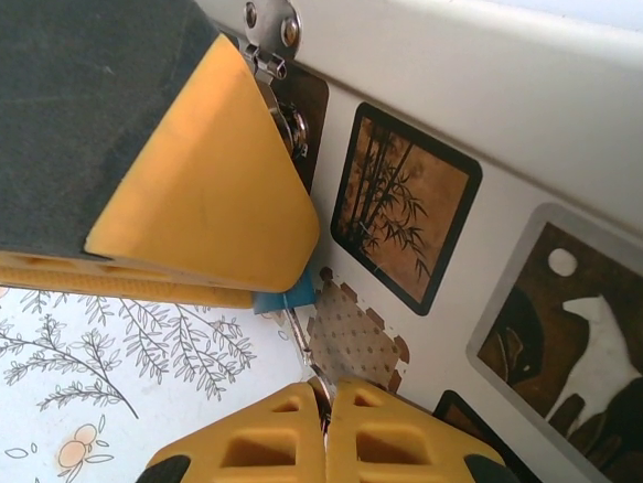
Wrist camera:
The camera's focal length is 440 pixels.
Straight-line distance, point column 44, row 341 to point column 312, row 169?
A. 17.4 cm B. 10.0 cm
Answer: A
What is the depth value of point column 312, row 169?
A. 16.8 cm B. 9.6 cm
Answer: B
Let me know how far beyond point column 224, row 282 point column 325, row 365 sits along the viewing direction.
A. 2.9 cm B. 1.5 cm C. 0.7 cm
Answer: A
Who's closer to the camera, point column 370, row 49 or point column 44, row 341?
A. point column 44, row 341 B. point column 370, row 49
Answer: B
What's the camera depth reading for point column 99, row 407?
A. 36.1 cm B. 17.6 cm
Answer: B
